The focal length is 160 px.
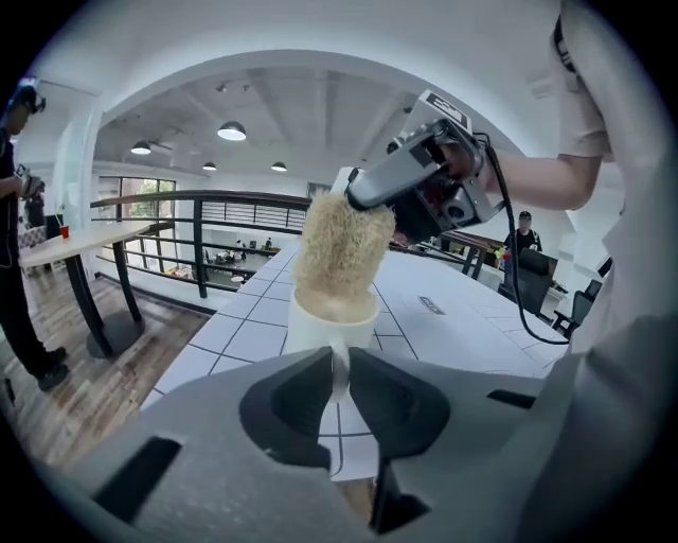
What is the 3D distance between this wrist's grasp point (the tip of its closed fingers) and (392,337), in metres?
0.162

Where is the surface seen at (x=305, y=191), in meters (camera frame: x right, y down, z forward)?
(-1.416, -3.248, 6.197)

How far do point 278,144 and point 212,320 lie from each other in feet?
23.767

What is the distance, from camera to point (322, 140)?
4.836 metres

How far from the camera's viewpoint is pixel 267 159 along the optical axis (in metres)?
5.255

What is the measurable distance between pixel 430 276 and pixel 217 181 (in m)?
7.982

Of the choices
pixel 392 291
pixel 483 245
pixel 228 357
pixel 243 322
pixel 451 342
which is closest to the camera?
pixel 228 357

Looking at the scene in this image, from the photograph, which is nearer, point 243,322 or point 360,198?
point 360,198

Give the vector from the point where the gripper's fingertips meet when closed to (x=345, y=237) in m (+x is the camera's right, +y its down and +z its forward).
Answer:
(-0.004, -0.077, 0.004)

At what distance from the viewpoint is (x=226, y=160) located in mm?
4846

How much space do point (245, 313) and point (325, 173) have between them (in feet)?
23.084

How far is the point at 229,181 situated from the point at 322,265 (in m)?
7.788

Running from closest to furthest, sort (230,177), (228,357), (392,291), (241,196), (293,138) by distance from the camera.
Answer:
(228,357) → (392,291) → (241,196) → (293,138) → (230,177)

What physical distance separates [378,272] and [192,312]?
5.055 ft

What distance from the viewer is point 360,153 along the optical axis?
537.6cm

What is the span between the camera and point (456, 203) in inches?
5.25

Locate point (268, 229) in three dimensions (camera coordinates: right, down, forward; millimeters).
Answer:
(-514, -289, 1085)

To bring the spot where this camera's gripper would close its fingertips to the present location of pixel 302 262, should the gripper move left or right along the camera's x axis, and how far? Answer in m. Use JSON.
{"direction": "left", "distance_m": 0.036}

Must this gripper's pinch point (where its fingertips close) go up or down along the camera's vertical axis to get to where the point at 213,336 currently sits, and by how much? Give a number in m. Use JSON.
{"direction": "down", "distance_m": 0.034}

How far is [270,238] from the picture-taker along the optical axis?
7123mm

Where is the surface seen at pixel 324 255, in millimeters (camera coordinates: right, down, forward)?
(-11, -10, 114)

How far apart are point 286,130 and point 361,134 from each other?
2478 millimetres

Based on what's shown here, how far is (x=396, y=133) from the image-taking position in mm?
3602

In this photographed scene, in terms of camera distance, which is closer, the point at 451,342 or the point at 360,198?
the point at 360,198

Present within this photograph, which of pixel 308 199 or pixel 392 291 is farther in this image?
pixel 308 199

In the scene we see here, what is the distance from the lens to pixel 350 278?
0.403ft

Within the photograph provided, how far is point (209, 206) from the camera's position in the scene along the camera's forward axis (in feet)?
17.519
